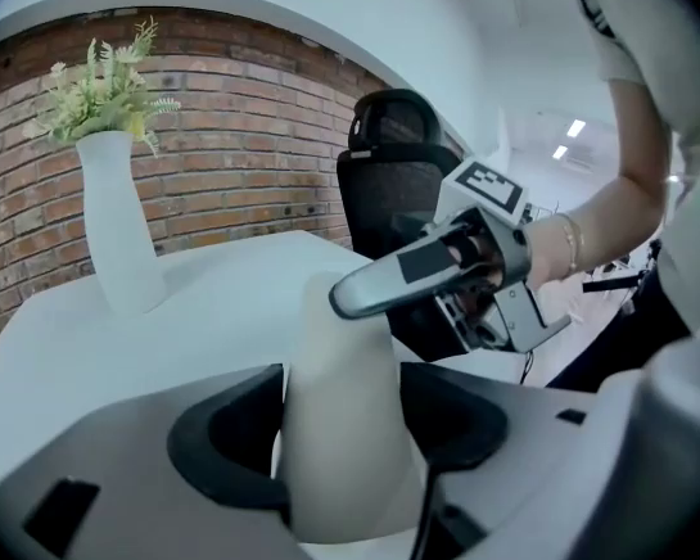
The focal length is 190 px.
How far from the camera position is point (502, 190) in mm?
124

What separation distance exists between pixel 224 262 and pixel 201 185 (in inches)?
12.29

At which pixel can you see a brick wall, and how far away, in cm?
(229, 161), 46.6 cm

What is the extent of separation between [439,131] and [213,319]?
0.571m

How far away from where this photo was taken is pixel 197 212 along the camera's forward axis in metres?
0.461

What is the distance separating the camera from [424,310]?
154 mm

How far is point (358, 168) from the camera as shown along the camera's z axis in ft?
1.765

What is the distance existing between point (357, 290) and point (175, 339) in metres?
0.214

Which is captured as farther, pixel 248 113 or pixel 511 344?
pixel 248 113

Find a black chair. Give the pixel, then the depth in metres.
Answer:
(394, 161), 0.406 metres

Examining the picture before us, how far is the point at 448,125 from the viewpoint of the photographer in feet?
3.526

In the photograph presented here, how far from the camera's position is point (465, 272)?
0.125m

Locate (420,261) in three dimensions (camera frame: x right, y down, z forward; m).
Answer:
(0.047, -0.012, 0.124)

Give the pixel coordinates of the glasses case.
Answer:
(343, 379)

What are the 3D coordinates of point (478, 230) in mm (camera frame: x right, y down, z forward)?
(101, -37, 134)

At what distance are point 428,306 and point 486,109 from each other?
8.629 feet

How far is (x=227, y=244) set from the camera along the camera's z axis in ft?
1.434

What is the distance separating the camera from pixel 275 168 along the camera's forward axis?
22.86 inches

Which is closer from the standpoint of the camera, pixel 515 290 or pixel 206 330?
pixel 515 290

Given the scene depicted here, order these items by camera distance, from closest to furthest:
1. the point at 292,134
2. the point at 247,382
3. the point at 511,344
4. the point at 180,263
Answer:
1. the point at 247,382
2. the point at 511,344
3. the point at 180,263
4. the point at 292,134
